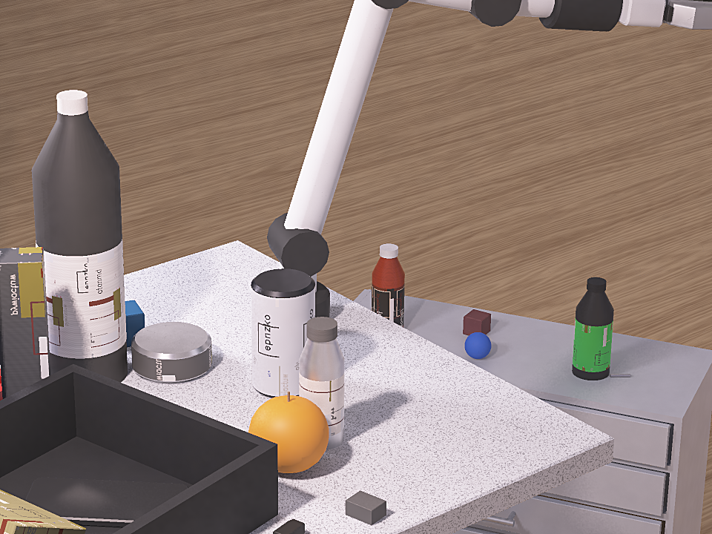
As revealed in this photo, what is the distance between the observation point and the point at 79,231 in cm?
198.2

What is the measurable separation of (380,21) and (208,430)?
507 millimetres

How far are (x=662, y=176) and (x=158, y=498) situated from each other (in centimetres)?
344.3

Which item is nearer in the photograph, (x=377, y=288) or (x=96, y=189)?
(x=96, y=189)

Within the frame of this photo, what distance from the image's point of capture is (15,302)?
6.269 feet

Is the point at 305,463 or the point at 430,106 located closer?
the point at 305,463

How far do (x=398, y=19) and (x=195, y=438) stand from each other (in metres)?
4.595

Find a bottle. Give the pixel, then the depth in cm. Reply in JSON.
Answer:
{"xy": [324, 374], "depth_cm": 191.8}

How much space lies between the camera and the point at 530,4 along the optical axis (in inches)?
84.39

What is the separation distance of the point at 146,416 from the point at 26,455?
0.127 meters

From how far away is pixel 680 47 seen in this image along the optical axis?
6.115m

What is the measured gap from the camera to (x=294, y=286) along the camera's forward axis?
79.17 inches

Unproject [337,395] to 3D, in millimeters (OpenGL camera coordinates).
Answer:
(-18, -126, -1934)

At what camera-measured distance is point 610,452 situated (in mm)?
1987

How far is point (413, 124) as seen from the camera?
5450 mm

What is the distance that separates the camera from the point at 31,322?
192.2cm

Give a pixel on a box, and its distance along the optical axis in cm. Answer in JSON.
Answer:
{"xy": [23, 319], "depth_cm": 191.9}

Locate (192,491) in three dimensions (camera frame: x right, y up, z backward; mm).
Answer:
(-143, -196, -1731)

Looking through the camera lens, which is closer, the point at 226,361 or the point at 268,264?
the point at 226,361
